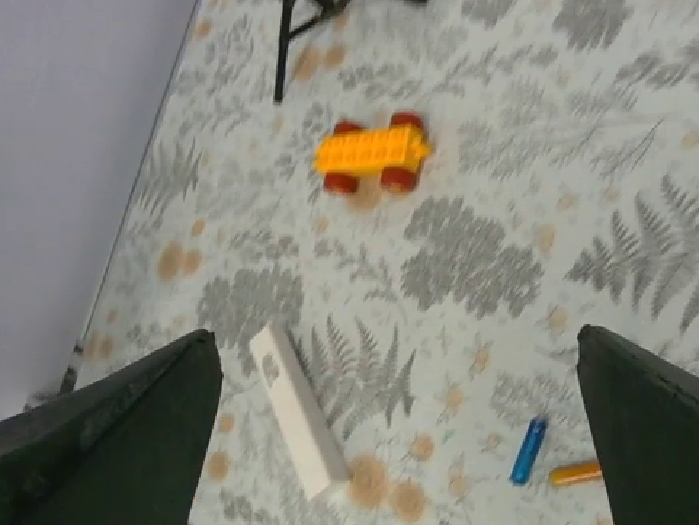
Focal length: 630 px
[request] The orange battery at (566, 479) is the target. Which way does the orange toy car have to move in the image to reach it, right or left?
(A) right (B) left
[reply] (A) right
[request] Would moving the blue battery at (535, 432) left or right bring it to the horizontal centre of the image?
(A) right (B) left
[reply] (B) left
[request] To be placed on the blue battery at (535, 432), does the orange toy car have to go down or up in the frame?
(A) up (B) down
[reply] (B) down
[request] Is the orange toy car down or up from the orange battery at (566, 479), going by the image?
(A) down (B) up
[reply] (B) up
